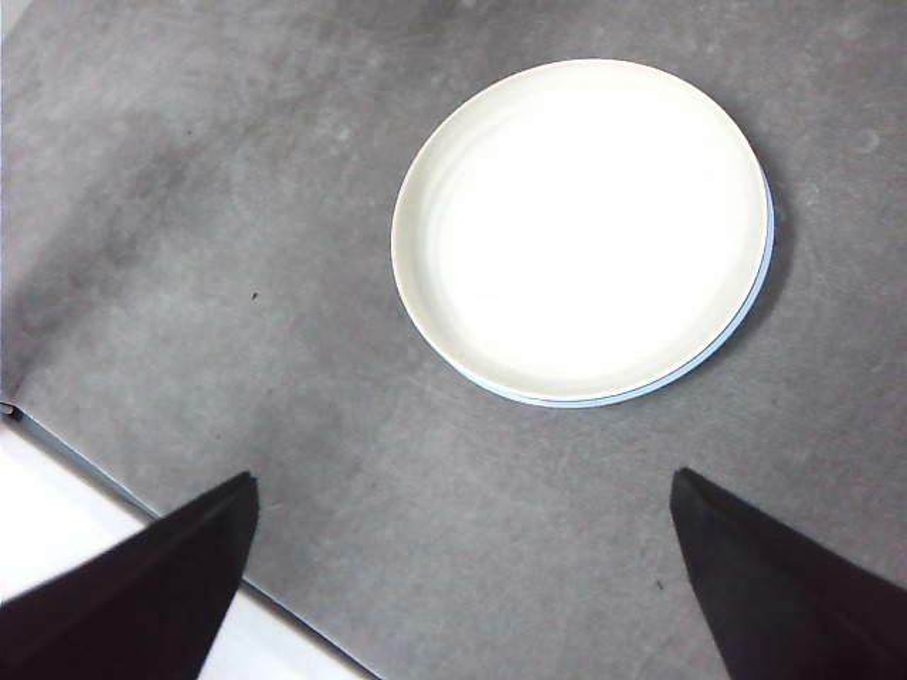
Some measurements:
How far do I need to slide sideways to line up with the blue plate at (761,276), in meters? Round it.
0.15 m right.
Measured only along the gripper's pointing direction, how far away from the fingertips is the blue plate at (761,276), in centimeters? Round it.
20 cm.
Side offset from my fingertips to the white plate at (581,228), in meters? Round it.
0.07 m right.
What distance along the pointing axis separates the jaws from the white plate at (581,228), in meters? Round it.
0.27 m.
